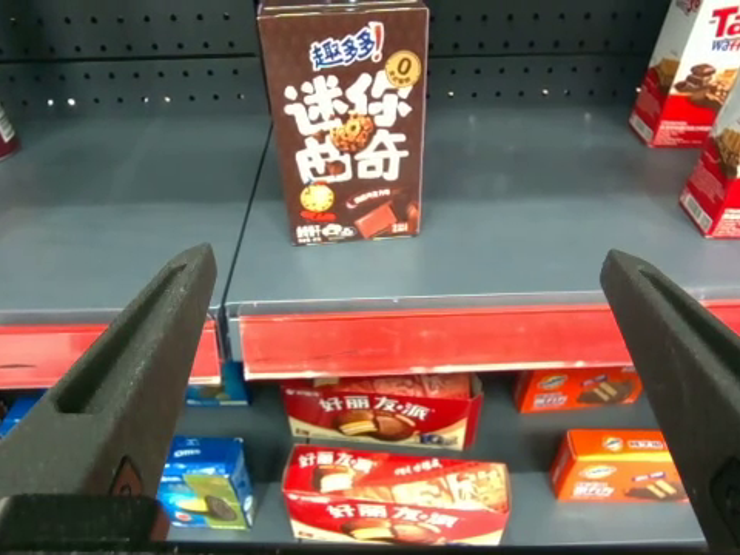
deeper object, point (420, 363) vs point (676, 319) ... Point (420, 363).
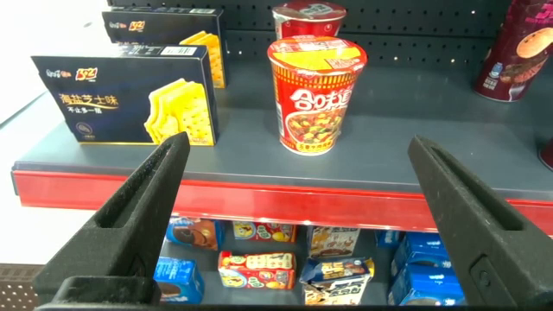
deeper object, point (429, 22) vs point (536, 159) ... Point (429, 22).
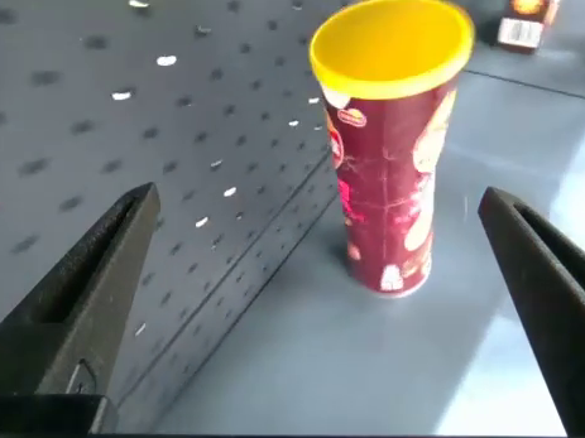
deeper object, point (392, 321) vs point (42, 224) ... Point (392, 321).
